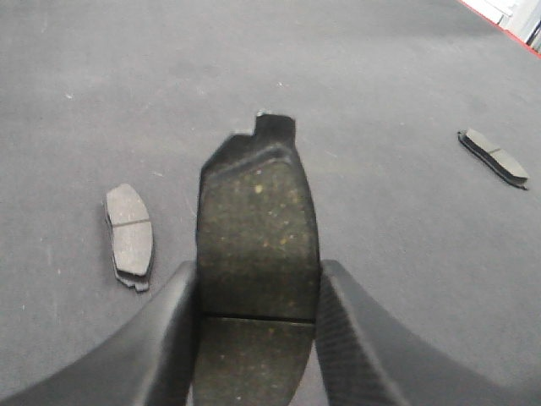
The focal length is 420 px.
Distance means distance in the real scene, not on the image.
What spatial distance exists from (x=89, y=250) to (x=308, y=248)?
0.964 ft

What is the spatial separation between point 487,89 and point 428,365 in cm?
75.8

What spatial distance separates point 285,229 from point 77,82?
484 millimetres

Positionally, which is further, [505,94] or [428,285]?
[505,94]

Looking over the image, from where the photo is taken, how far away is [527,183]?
1.786ft

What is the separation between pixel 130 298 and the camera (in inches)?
13.27

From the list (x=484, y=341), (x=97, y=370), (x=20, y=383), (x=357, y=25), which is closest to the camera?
(x=97, y=370)

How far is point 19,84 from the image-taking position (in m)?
0.493

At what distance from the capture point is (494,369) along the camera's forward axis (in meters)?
0.358

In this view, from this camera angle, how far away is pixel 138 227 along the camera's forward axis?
368 millimetres

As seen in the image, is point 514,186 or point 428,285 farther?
point 514,186

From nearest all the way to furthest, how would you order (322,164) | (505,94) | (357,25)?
(322,164)
(505,94)
(357,25)

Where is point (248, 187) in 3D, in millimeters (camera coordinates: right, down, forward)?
(-3, 1, 113)

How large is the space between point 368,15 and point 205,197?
845 mm

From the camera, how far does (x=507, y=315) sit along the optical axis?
39.6cm

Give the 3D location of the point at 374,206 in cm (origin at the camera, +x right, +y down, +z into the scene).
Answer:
(12.7, 2.4, 46.2)

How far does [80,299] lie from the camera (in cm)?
32.9

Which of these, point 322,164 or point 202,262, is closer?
point 202,262

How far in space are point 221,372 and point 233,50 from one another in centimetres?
58.6

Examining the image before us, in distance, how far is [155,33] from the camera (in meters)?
0.635

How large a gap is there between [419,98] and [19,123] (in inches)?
21.51

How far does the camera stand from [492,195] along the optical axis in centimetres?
51.4

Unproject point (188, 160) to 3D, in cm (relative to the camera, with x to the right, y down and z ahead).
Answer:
(-7.8, -2.7, 45.7)
